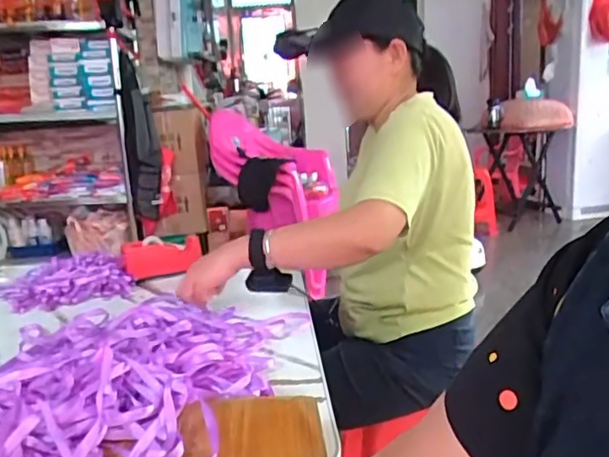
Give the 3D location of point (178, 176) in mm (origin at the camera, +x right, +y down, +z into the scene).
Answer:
(-619, -255, 2886)

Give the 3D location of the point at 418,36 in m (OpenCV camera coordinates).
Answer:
(0.221, -0.371, 1.136)

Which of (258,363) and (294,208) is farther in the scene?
(294,208)

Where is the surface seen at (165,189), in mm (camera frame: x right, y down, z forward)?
(-676, -191, 2866)

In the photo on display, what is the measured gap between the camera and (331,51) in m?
1.142

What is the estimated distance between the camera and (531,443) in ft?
0.892

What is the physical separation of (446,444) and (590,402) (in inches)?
4.17

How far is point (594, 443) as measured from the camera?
225 mm

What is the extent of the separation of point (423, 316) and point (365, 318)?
12.3cm

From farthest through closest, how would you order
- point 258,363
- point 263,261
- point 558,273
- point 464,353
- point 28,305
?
point 464,353, point 28,305, point 263,261, point 258,363, point 558,273

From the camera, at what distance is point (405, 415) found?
1.105 m

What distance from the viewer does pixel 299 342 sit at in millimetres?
825

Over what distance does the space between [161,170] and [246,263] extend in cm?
208.6

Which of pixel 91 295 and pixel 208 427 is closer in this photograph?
pixel 208 427

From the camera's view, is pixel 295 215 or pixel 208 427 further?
pixel 295 215

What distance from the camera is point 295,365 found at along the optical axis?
758 millimetres

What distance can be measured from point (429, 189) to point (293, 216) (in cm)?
202.6

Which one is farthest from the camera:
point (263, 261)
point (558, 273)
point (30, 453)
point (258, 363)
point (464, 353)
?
point (464, 353)

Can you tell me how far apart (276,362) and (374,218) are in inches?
10.23

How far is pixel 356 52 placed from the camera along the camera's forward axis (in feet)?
3.549

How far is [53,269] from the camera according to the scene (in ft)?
3.600

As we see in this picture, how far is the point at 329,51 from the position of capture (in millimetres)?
1144

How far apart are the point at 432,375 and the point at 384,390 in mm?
97
